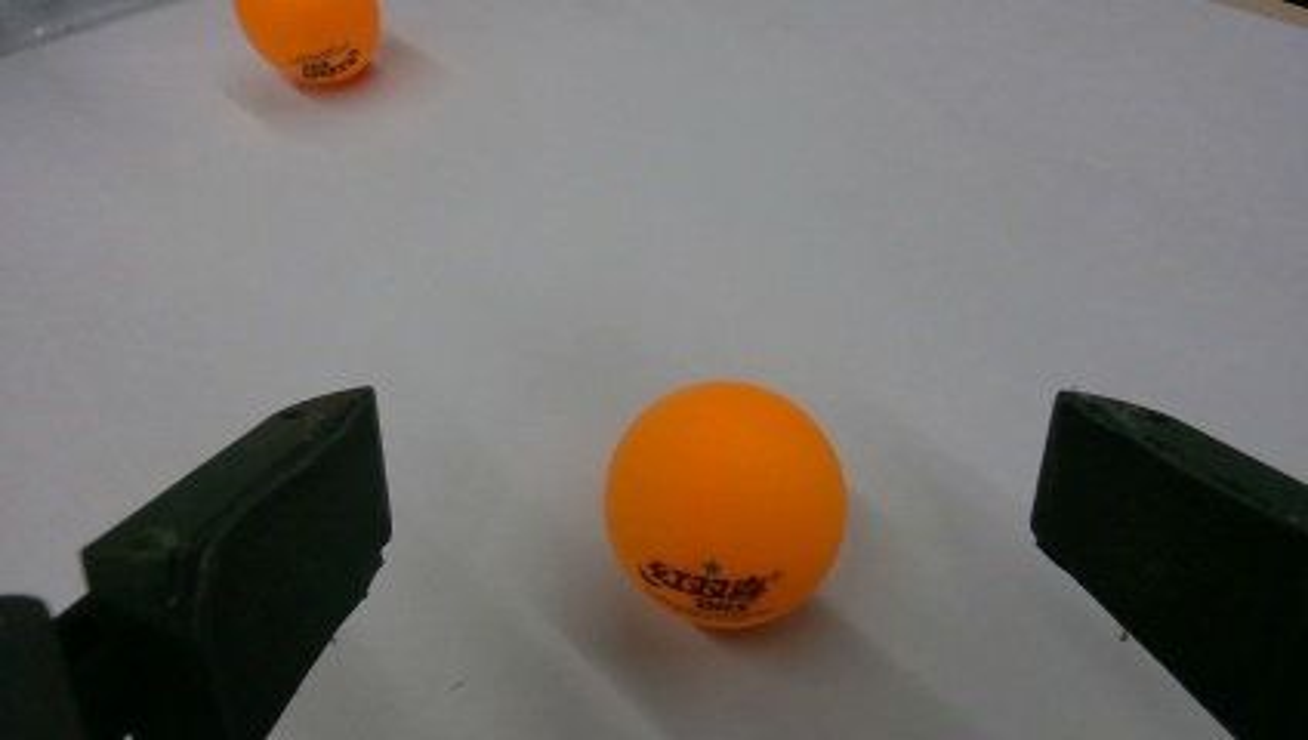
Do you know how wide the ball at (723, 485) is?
0.037 meters
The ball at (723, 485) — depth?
0.096 meters
